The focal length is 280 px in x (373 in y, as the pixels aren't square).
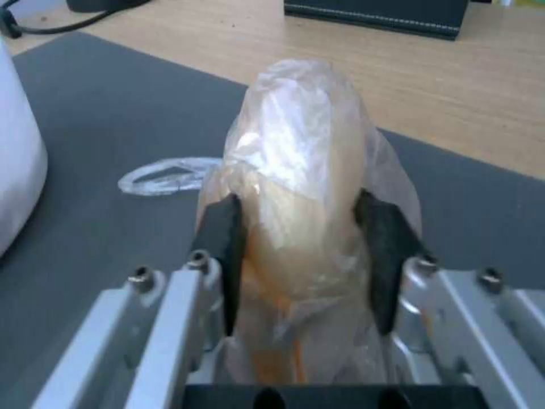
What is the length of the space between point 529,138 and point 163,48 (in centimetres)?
32.9

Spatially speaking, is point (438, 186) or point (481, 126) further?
point (481, 126)

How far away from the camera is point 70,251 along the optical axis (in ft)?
0.483

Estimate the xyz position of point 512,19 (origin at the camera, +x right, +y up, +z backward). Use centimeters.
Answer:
(24.2, 14.0, -27.6)

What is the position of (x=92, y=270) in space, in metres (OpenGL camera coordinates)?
(-0.091, -0.025, -0.140)

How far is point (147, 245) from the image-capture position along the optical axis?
0.145 m

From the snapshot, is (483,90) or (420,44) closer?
(483,90)

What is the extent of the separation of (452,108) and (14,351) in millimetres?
269

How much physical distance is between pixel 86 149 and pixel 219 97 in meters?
0.103

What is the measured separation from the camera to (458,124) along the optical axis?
0.597ft

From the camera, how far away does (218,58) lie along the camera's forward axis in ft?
0.912

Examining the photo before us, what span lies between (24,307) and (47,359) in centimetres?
3.0

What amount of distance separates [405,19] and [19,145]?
0.339m

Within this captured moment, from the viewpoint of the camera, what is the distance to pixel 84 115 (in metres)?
0.232

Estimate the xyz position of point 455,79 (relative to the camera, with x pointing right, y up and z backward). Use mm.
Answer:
(145, 75, -217)

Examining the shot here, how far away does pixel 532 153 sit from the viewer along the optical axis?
0.525 ft

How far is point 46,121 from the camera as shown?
23.1 cm

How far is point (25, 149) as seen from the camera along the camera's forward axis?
166 millimetres

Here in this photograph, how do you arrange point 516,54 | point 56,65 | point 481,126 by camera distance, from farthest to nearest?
point 56,65 > point 516,54 > point 481,126

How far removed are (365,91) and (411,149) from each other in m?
0.063

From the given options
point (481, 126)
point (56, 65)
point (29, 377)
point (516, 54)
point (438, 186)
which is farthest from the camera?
point (56, 65)

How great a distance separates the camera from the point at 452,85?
0.693 feet
